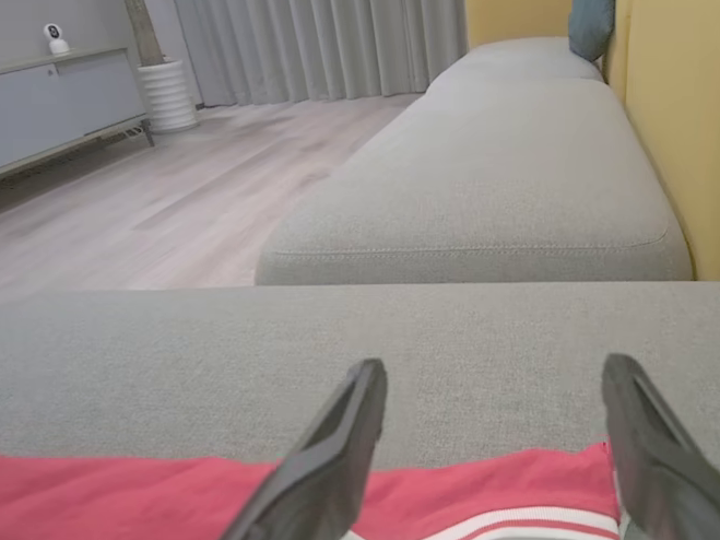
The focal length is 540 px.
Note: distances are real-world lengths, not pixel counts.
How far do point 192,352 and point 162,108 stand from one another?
10.956 ft

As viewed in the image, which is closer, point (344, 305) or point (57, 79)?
point (344, 305)

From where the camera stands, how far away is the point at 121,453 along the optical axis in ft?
1.13

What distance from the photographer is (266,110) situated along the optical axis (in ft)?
12.62

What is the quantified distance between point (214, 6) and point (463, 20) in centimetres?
165.9

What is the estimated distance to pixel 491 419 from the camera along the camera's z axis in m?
0.29

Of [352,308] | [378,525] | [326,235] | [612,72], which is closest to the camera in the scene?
[378,525]

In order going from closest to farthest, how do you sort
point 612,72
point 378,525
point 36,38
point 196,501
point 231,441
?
point 378,525 < point 196,501 < point 231,441 < point 612,72 < point 36,38

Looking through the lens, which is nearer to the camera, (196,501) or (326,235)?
(196,501)

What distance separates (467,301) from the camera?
0.44m

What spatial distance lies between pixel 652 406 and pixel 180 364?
38.8cm

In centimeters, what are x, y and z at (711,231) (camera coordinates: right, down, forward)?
(38.7, -4.8, 53.9)

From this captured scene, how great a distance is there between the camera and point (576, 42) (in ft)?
5.73

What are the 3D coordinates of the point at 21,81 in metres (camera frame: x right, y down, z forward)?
(-1.339, -0.749, 2.582)

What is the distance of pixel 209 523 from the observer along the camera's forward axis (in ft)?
0.85

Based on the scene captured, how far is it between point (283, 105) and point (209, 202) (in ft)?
6.69

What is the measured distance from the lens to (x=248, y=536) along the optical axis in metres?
0.07

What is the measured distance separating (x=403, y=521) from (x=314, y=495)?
0.17 metres

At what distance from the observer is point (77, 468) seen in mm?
323

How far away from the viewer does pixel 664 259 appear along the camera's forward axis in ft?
1.88

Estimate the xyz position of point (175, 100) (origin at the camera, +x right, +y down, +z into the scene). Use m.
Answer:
(-1.027, -0.963, 3.525)

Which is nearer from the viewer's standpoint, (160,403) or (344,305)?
(160,403)

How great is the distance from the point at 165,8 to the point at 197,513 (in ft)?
14.06
